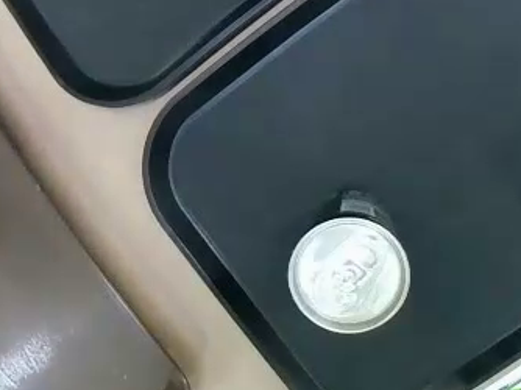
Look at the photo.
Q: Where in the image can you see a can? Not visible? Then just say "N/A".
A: <347, 273>
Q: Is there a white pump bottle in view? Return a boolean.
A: false
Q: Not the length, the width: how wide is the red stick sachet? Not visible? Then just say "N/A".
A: N/A
